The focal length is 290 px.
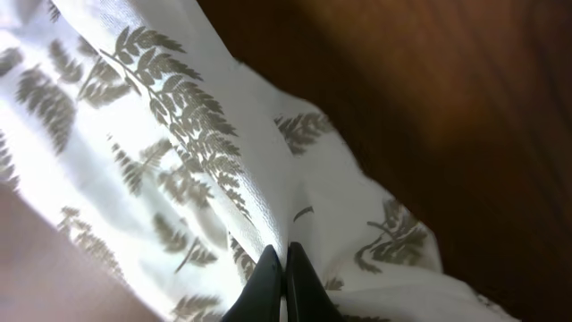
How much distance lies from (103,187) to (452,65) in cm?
22.6

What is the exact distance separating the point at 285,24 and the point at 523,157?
0.551ft

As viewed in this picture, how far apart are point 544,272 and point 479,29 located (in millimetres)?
163

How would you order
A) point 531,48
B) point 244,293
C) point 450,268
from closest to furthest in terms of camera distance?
point 244,293 → point 531,48 → point 450,268

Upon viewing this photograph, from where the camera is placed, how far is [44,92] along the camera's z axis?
0.581 feet

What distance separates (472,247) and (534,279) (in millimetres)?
47

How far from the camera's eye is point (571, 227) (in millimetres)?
183

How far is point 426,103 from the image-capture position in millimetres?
177

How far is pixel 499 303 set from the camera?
7.77 inches

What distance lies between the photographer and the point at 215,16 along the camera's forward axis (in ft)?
0.587

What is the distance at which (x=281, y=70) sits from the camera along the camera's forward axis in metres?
0.182

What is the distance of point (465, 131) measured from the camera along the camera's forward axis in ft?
0.584

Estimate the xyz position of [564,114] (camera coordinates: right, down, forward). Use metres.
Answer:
(0.167, -0.026, 0.171)

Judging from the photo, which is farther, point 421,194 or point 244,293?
point 421,194

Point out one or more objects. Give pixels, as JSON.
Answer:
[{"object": "clothes", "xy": [162, 134]}]

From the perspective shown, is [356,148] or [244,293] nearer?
[244,293]

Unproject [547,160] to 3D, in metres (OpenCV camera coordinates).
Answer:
(0.162, 0.001, 0.176)

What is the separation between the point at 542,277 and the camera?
191mm
